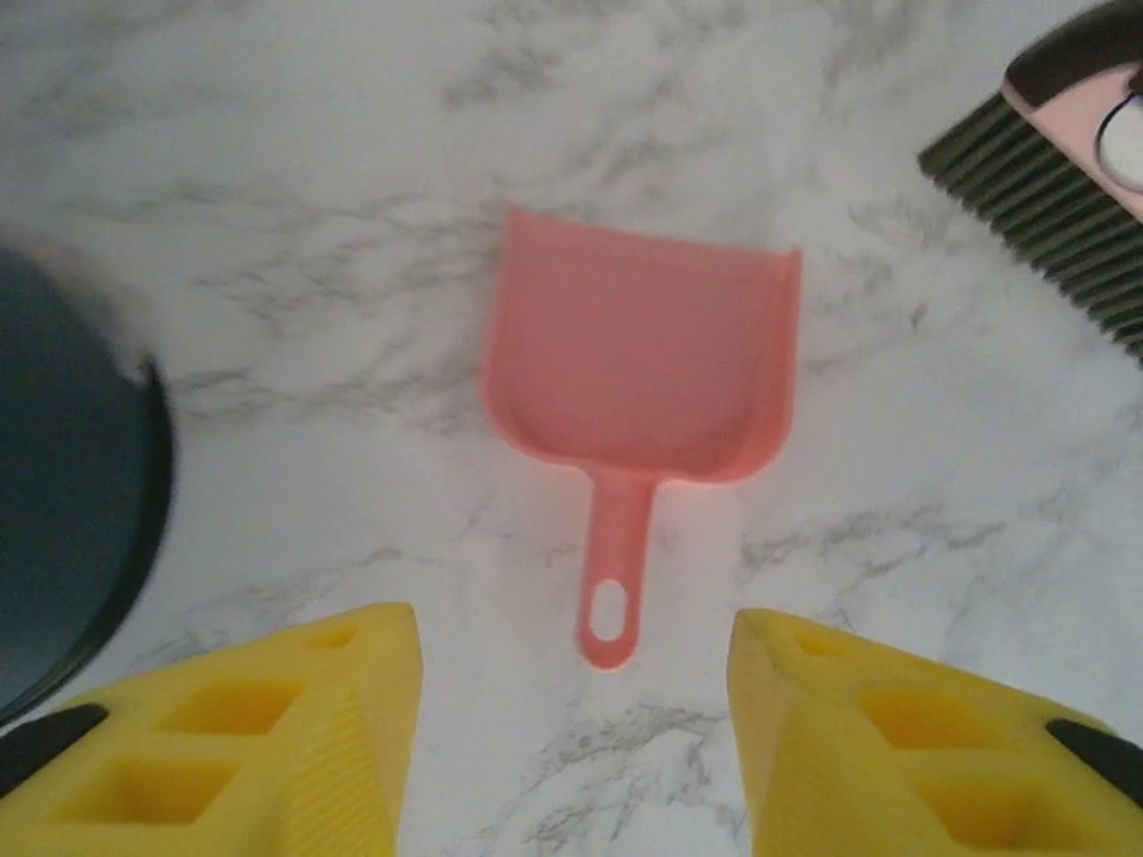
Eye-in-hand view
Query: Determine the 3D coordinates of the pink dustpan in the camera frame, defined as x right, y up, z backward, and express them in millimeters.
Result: (34, 30, -334)
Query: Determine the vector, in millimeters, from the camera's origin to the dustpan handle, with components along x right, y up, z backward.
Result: (26, -33, -316)
